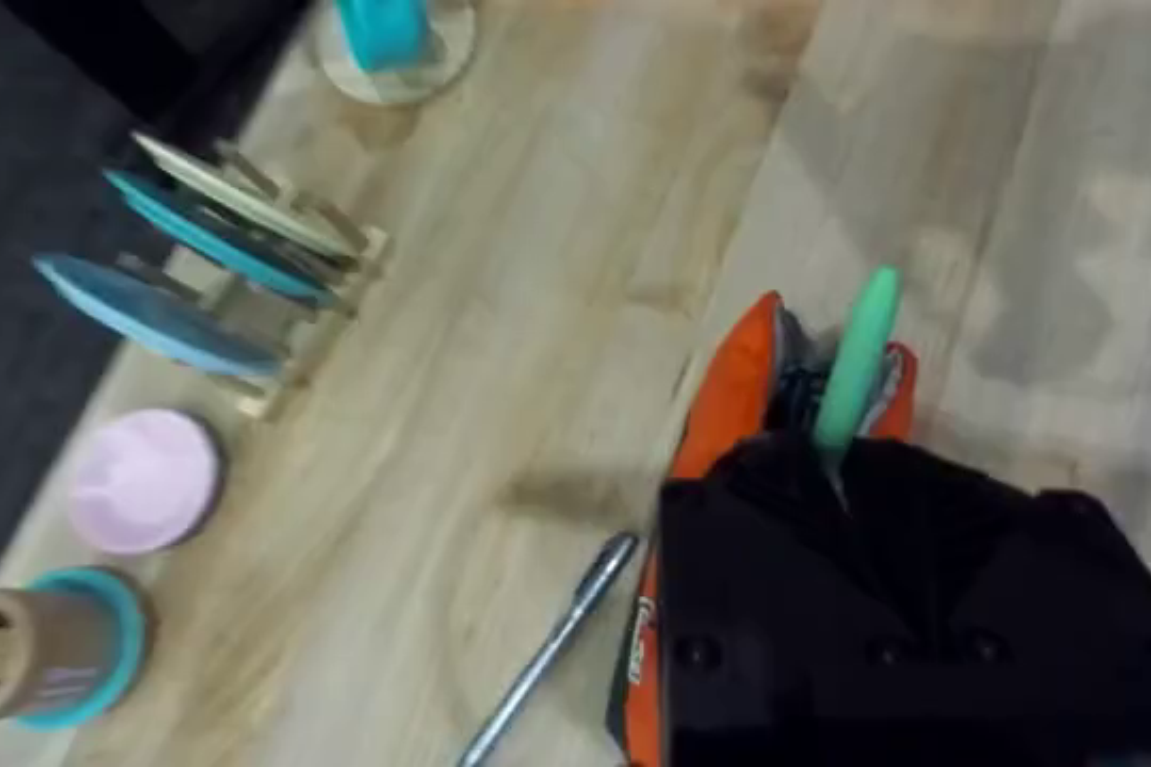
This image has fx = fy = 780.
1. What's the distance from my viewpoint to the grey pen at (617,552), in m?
0.400 metres
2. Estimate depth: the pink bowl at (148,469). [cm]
42.6 centimetres
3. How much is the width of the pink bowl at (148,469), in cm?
8.1 centimetres
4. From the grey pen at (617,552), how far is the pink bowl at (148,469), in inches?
10.3 inches
